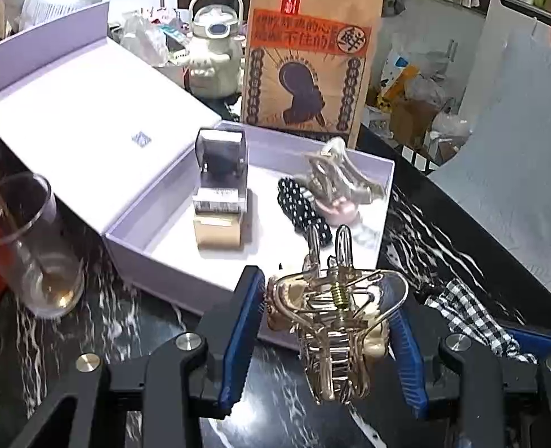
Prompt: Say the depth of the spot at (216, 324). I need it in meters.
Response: 0.092 m.

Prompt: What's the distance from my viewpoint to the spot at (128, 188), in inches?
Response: 12.1 in.

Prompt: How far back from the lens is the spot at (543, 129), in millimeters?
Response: 639 mm.

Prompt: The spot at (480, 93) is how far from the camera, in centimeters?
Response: 146.6 cm.

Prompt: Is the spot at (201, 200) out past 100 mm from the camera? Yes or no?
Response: Yes.

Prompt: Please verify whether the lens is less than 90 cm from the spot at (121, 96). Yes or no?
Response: Yes.

